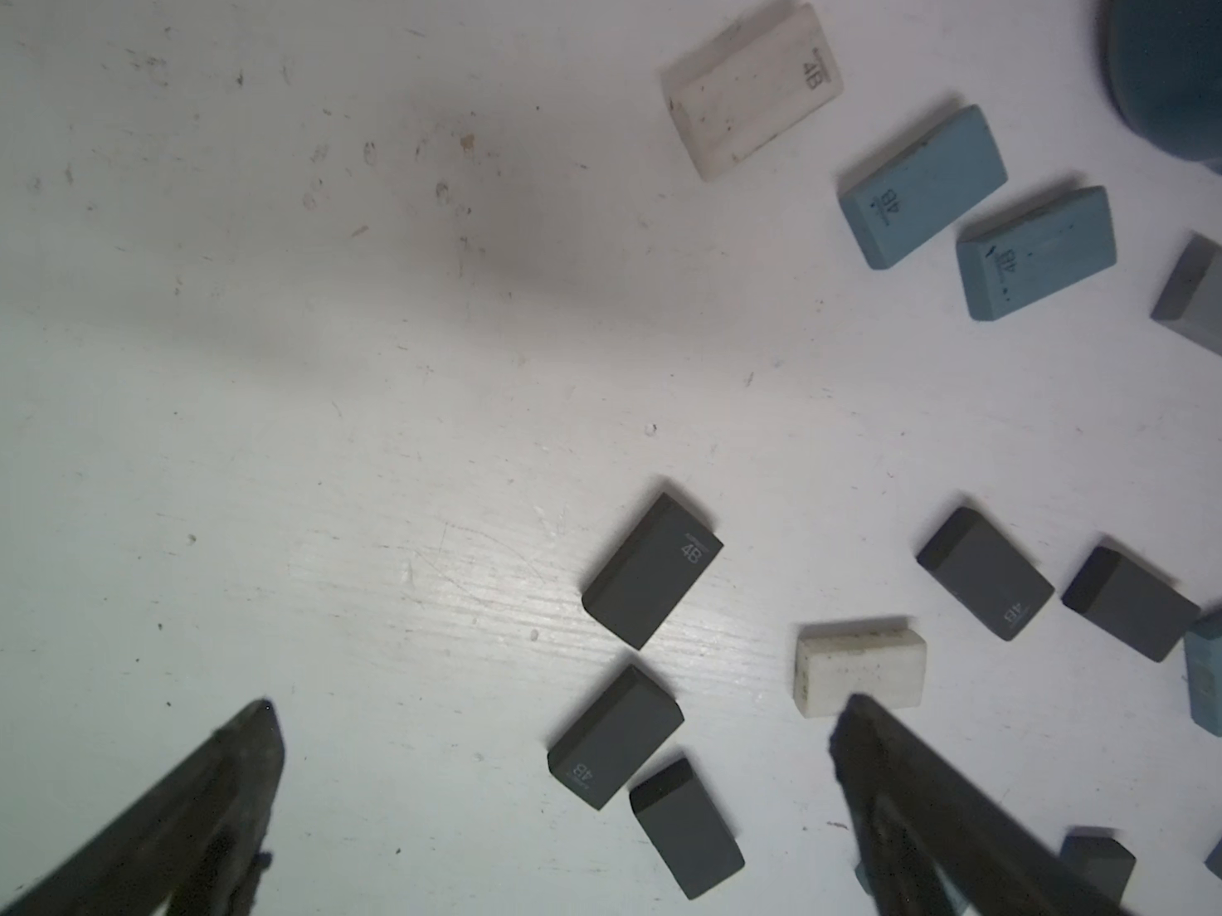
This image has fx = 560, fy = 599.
(1) Sanity check: how long is the white eraser near 772,77 really?
Solution: about 4.7 cm
(2) I'd like to know the width of the white eraser near 772,77.
Solution: about 3.2 cm
(3) At what distance from the camera does the dark eraser near 667,551 appear?
Solution: about 18.0 cm
(4) Does the dark eraser near 667,551 fit in 1 cm of space side to side?
Solution: no
(5) Distance between the black eraser near 689,835 and the white eraser near 772,77 please
Solution: about 23.6 cm
(6) Tell me which of the black eraser near 689,835 and the white eraser near 772,77 sits nearer to the lens.
Solution: the white eraser
(7) What is the real-world size of the dark eraser near 667,551 at its longest?
Solution: about 4.4 cm
